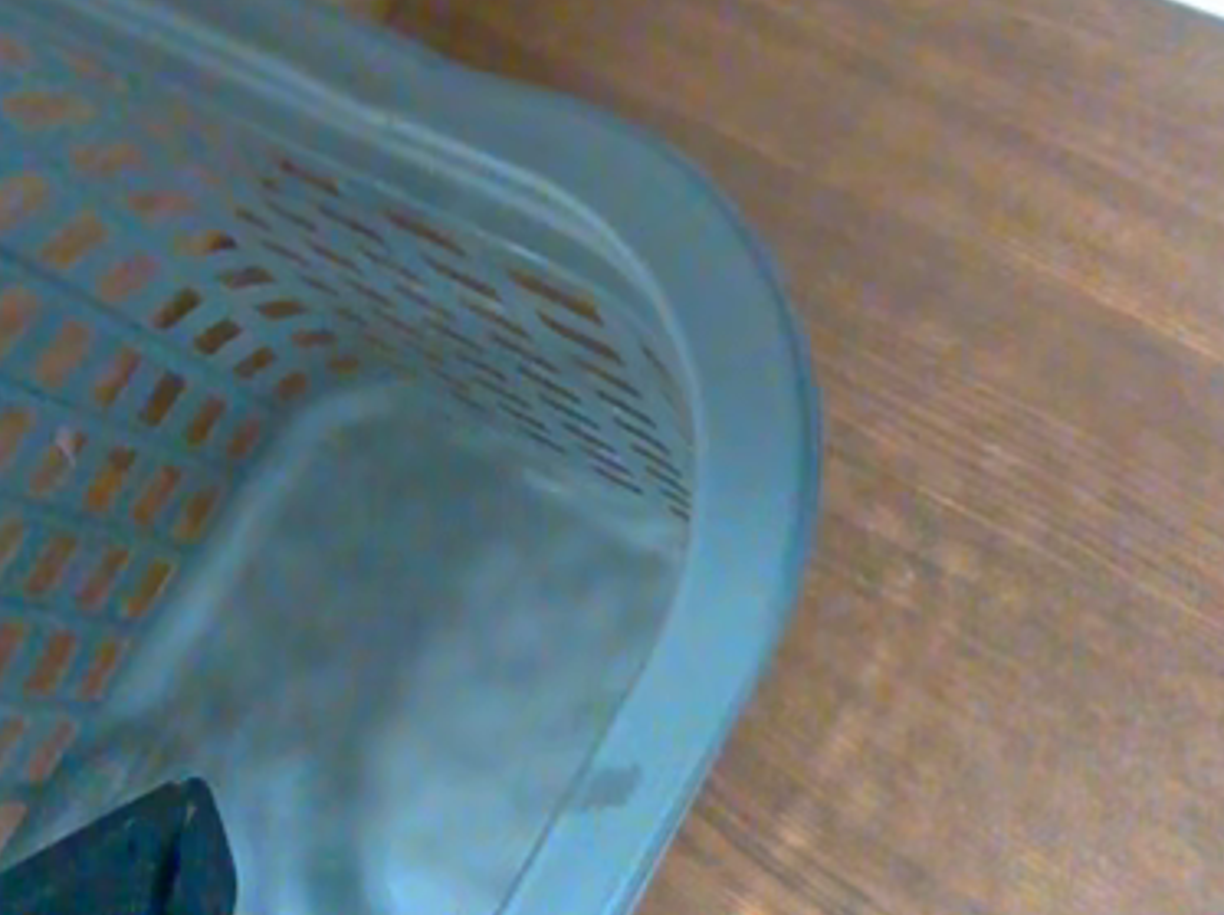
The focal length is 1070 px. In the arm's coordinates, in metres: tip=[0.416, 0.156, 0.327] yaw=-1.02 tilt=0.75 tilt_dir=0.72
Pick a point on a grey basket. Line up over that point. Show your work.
Grey basket: at (730, 424)
Going straight down, the gripper lands at: (893, 784)
Offset right in the picture ≈ -0.013 m
Offset up in the picture ≈ 0.056 m
Picture right, in the arm's axes = (cos(yaw), sin(yaw)) = (cos(-1.02), sin(-1.02)) = (0.523, -0.852)
Picture up, in the arm's axes = (-sin(yaw), cos(yaw)) = (0.852, 0.523)
Move = offset right × picture right + offset up × picture up = -0.013 × (0.523, -0.852) + 0.056 × (0.852, 0.523) = (0.041, 0.040) m
Target = tip + move = (0.416, 0.156) + (0.041, 0.040) = (0.457, 0.196) m
Length of the move = √(0.041² + 0.040²) = 0.057 m
Already lined up (within 0.02 m)? 0.057 ≥ 0.02, so no
